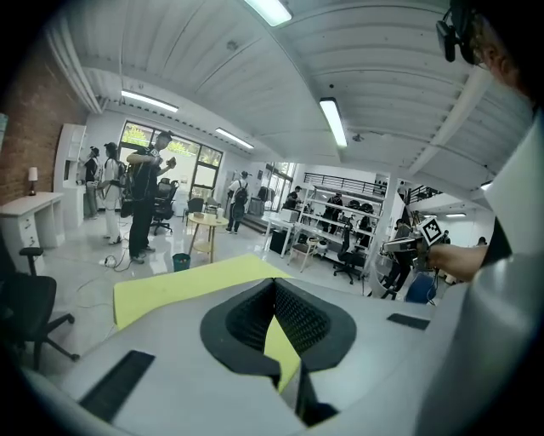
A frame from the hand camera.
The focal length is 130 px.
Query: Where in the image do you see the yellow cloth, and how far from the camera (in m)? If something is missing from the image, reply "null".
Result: (187, 286), 0.54m
